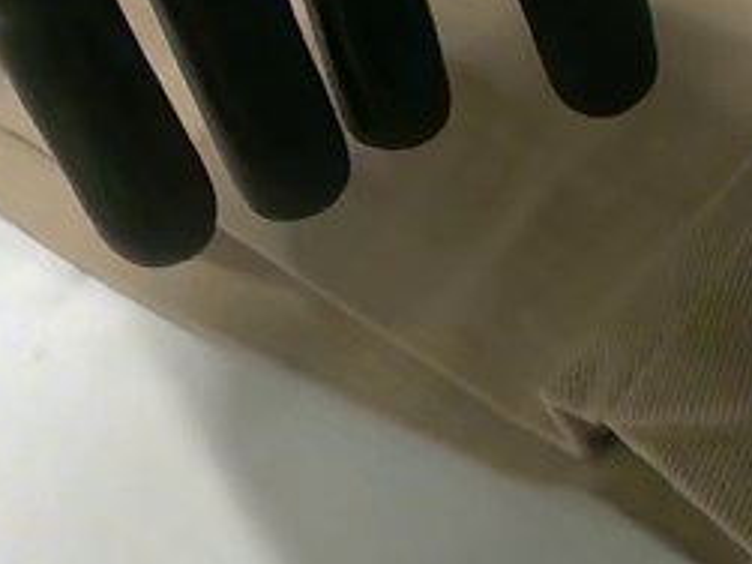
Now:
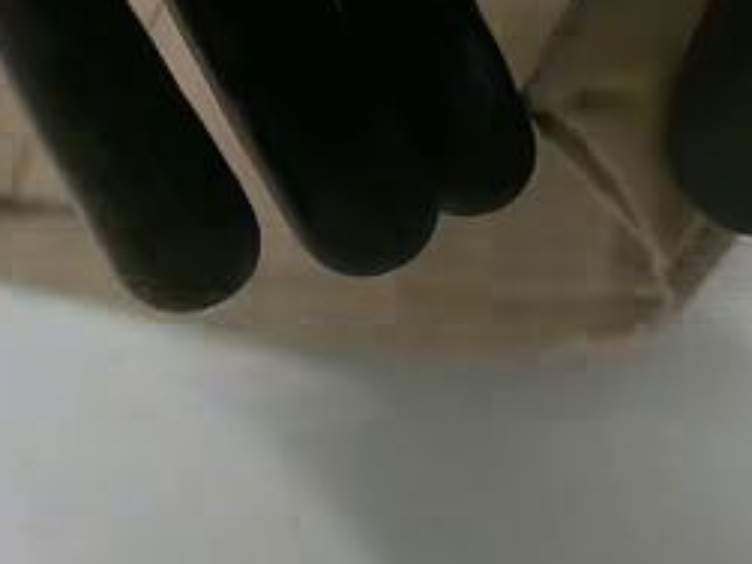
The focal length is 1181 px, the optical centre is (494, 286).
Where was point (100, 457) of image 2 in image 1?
[379, 494]
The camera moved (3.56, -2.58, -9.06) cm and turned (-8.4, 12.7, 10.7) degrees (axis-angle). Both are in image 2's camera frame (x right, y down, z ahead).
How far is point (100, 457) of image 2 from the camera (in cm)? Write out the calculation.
Same point in image 1: (379, 494)
Lens distortion: small
Without the rotation = (379, 494) rotated by (8.4, -12.7, -10.7) degrees = (136, 367)
Disparity in y = 367 - 457 = -90 px
Pixels from centre = 367 - 286 = 81 px
Depth = (focal length · move down - pixels from centre · move ahead) / disparity = (1181 · (-2.58) - 81 · (-9.06)) / (-90) = (-3046.98 - (-733.86)) / (-90) = -2313.12 / (-90) = 25.7 cm
